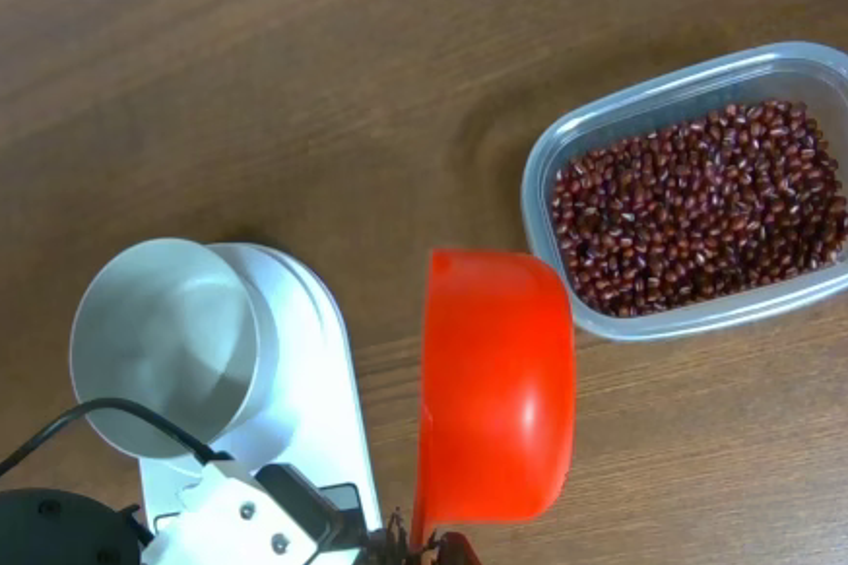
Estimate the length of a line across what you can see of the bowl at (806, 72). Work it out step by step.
Actual span ≈ 12.1 cm
Opposite edges: (675, 72), (757, 319)
Apparent span = √((757 − 675)² + (319 − 72)²) = 260 px
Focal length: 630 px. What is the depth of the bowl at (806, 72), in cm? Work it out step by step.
Distance from the camera = focal length × actual span / apparent span = 630 × 12.1 / 260 = 29.3 cm
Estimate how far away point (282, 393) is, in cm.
37.0
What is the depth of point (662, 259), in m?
0.310
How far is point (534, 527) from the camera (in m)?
0.362
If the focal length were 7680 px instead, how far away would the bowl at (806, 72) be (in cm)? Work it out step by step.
Distance from the camera = focal length × actual span / apparent span = 7680 × 12.1 / 260 = 357.4 cm
